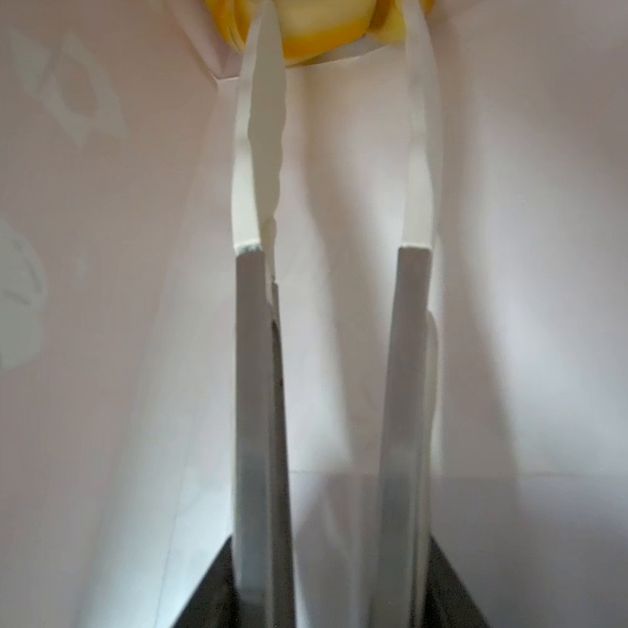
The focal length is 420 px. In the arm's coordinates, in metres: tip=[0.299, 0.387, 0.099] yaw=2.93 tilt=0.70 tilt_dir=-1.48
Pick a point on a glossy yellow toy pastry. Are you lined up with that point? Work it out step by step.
Glossy yellow toy pastry: at (322, 20)
Spot straight below the gripper: (321, 553)
Offset right in the image ≈ -0.010 m
Offset up in the image ≈ 0.171 m
Image right, in the arm's axes = (cos(yaw), sin(yaw)) = (cos(2.93), sin(2.93)) = (-0.978, 0.210)
Image up, in the arm's axes = (-sin(yaw), cos(yaw)) = (-0.210, -0.978)
Move = offset right · image right + offset up · image up = -0.010 · (-0.978, 0.210) + 0.171 · (-0.210, -0.978) = (-0.026, -0.169) m
New position = tip + move = (0.299, 0.387) + (-0.026, -0.169) = (0.273, 0.218) m
Length of the move = √((-0.026)² + (-0.169)²) = 0.171 m
Lined up (within 0.02 m)? 0.171 ≥ 0.02, so no
